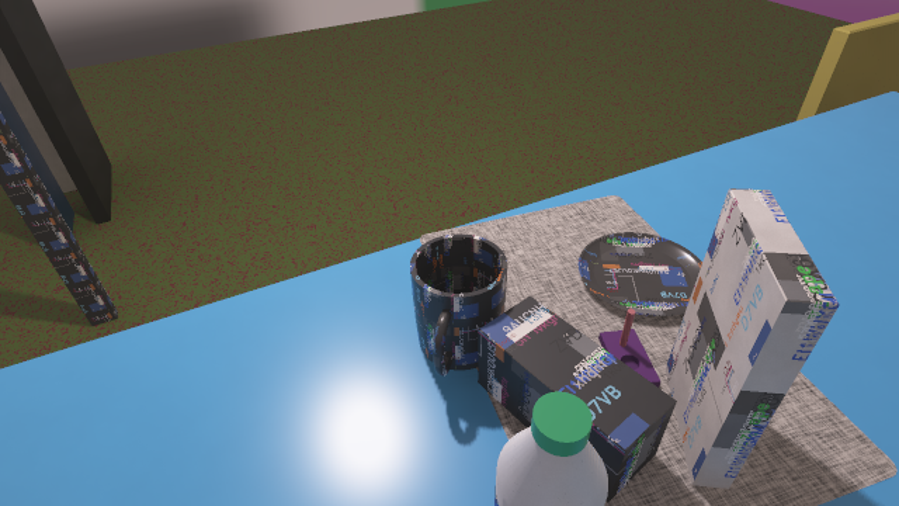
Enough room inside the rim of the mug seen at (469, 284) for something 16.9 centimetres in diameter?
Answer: No.
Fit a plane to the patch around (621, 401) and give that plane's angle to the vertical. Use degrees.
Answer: 90°.
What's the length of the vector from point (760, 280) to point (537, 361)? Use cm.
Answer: 17.7 centimetres.
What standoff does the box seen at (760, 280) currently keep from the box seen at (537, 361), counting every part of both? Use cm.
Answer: 2.4 centimetres.
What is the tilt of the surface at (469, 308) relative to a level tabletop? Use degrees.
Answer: 90°.
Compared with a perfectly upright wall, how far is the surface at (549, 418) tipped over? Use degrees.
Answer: 90°.
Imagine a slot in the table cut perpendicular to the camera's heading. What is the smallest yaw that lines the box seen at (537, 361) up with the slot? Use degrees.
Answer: 50°.
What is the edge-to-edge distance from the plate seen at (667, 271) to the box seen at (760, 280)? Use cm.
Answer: 6.1 centimetres.
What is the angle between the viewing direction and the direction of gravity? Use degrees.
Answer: 51°.
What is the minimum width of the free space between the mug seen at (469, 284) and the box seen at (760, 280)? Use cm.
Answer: 16.0 centimetres.
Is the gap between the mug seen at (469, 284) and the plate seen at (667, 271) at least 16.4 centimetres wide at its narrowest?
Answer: No.
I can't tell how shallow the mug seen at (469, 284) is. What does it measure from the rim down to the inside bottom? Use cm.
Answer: 9.4 centimetres.
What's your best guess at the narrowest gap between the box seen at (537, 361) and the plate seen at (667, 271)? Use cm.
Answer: 10.8 centimetres.
